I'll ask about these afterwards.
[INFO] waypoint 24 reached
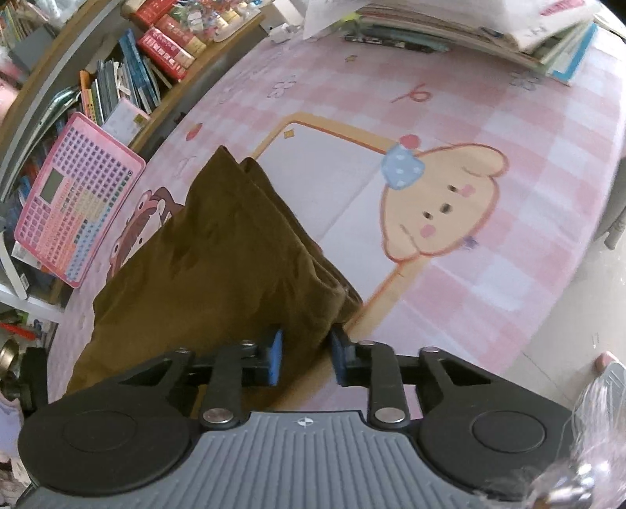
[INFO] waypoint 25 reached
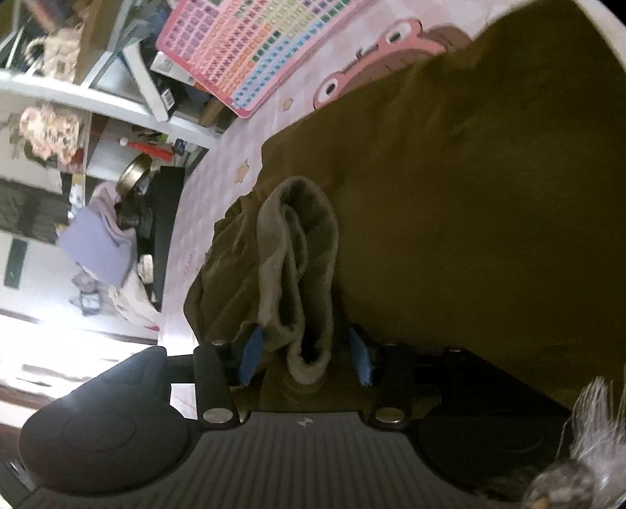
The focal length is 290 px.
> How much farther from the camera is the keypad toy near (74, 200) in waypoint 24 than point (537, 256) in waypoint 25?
35.7 centimeters
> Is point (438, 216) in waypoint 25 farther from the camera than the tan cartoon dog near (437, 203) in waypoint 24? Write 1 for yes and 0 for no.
0
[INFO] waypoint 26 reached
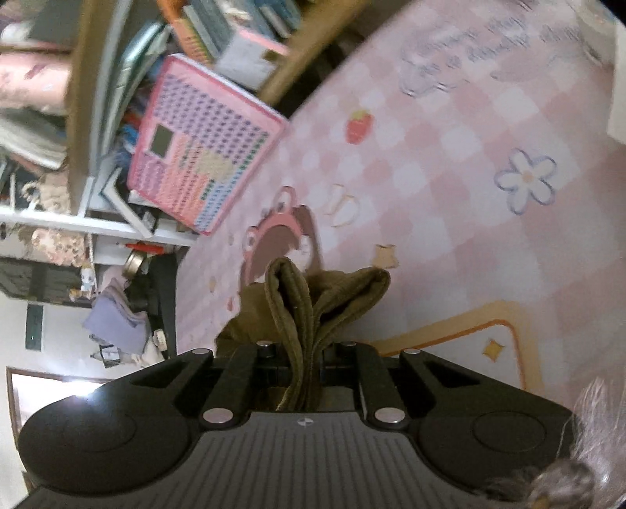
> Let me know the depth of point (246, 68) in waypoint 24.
approximately 42.4 centimeters
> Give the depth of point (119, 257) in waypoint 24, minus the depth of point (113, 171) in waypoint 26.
-16.1 centimeters
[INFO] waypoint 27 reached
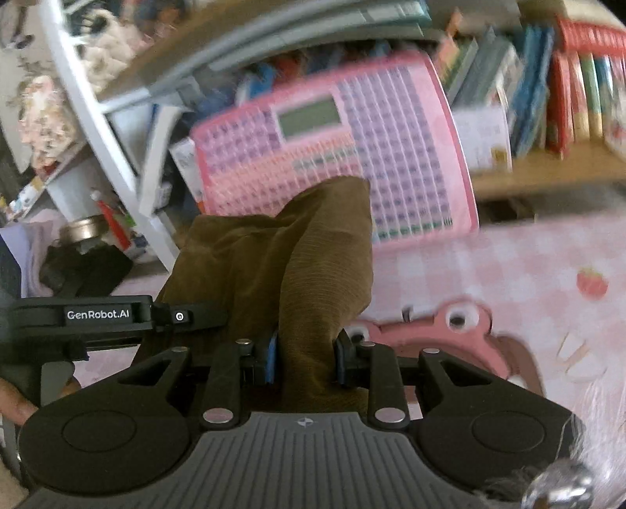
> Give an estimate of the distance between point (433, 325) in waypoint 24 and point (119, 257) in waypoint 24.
approximately 44.8 centimeters
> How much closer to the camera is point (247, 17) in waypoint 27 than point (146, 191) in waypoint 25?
44.7 centimeters
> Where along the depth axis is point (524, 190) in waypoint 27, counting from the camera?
approximately 26.4 centimeters
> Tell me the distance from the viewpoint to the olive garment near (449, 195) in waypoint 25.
approximately 13.1 centimeters
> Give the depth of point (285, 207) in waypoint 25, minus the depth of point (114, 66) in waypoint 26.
-15.4 centimeters
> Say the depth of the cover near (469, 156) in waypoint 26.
approximately 17.1 centimeters
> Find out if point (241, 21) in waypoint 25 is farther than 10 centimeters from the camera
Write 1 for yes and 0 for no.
1
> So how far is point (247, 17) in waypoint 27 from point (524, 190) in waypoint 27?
approximately 40.4 centimeters
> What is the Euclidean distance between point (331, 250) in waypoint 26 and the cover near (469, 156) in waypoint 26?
approximately 15.6 centimeters
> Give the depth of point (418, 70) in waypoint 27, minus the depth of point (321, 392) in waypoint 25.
8.9 centimeters
